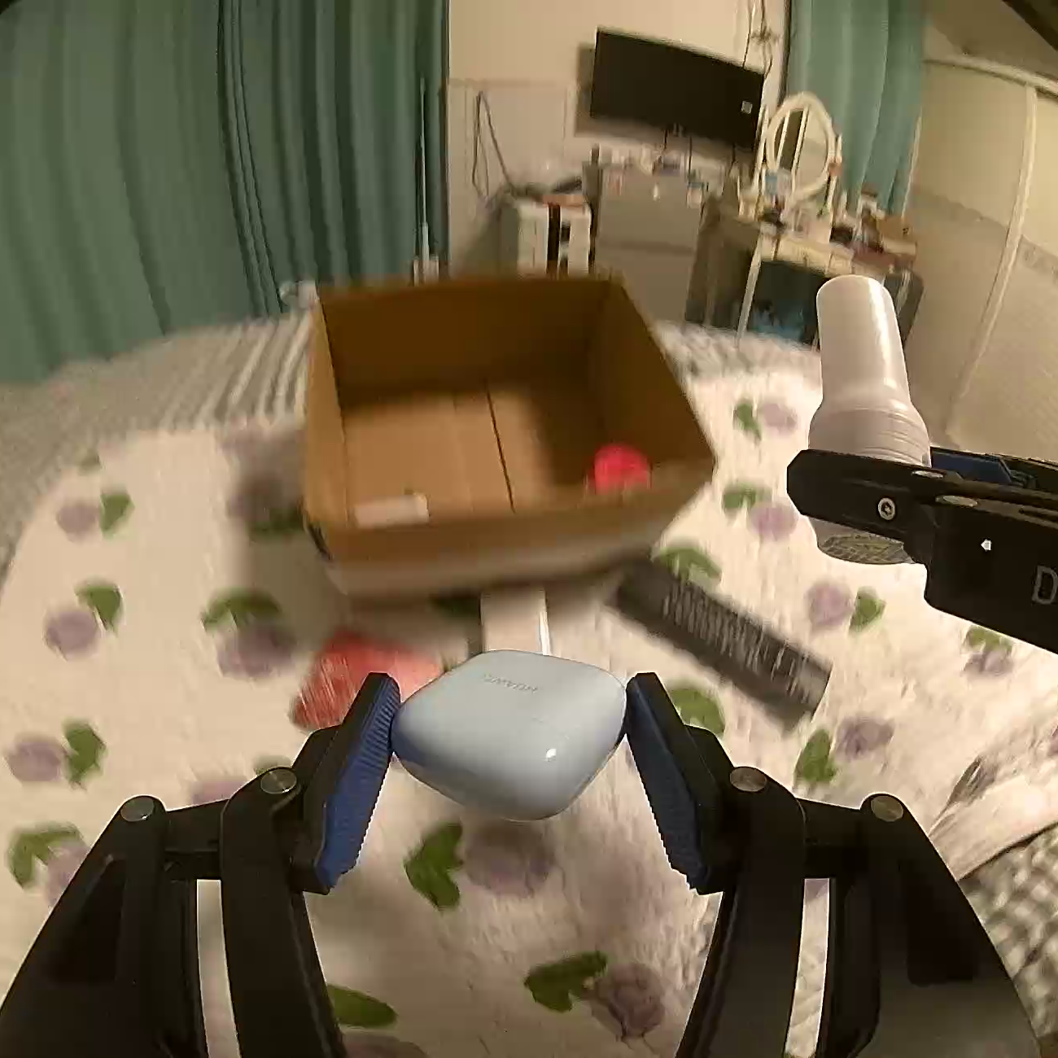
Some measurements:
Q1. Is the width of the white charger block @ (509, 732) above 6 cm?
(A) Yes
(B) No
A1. (B)

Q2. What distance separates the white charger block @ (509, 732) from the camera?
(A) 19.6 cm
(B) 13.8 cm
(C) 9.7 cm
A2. (C)

